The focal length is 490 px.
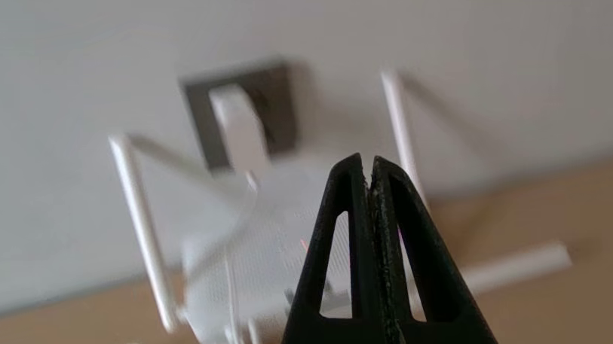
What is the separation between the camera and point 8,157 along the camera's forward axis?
0.410 m

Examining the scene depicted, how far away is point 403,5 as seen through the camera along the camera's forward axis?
42.2 centimetres

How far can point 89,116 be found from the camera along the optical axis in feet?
1.328

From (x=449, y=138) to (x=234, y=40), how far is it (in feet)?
0.772

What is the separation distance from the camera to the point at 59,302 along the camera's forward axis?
0.505 meters

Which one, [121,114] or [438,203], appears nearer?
[121,114]

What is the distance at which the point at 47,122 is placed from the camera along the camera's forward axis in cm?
40.2

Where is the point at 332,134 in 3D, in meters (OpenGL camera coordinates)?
(0.024, 0.035, -0.465)

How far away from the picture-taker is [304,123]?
0.455 m

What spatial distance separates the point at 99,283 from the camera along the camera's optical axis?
1.607 feet

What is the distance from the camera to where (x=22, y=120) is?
1.306 ft

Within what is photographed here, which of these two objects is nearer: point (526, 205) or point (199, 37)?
point (199, 37)

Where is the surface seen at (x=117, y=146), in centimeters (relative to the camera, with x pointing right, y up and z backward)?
(-15.9, 2.1, -41.7)

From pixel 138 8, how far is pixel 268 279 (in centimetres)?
24.8

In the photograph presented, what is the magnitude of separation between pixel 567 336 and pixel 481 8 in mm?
291

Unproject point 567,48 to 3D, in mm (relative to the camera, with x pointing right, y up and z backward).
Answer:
(257, 122, -476)

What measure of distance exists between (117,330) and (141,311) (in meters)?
0.028

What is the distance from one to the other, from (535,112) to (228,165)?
32.0 cm

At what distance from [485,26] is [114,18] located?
317 mm

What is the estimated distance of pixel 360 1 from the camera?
41.3 centimetres
